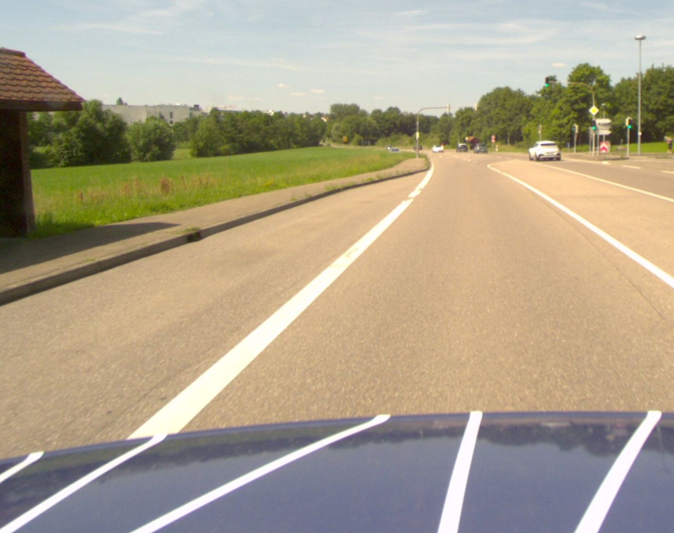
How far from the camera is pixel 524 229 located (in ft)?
31.1

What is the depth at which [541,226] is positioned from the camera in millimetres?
9672

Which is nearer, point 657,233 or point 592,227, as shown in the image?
point 657,233

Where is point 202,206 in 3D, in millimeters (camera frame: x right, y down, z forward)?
(-3346, -1690, 15578)

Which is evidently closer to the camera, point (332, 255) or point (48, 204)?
point (332, 255)

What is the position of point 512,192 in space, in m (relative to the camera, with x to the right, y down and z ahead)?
(5.67, -2.21, 16.17)

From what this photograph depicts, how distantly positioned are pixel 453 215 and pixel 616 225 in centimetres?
387

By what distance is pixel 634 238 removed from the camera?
790 cm

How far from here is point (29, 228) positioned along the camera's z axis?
10657 mm

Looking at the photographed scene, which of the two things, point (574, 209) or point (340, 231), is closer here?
point (340, 231)

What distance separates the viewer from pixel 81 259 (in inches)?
354

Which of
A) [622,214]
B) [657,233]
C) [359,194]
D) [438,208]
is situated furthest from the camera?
[359,194]

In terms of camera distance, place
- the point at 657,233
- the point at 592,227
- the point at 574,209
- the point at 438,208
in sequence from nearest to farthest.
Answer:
1. the point at 657,233
2. the point at 592,227
3. the point at 574,209
4. the point at 438,208

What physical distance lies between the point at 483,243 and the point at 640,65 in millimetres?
48200

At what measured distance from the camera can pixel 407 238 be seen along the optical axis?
950 centimetres

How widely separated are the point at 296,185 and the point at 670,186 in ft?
45.9

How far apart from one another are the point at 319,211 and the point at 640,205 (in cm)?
816

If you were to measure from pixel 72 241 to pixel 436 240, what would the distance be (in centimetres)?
634

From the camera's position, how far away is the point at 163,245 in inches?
389

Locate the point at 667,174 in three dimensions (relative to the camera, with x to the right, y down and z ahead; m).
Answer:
(14.01, -3.52, 19.58)

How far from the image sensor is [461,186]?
19.6 metres

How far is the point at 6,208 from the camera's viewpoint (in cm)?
1054

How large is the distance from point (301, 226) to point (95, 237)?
3629 mm
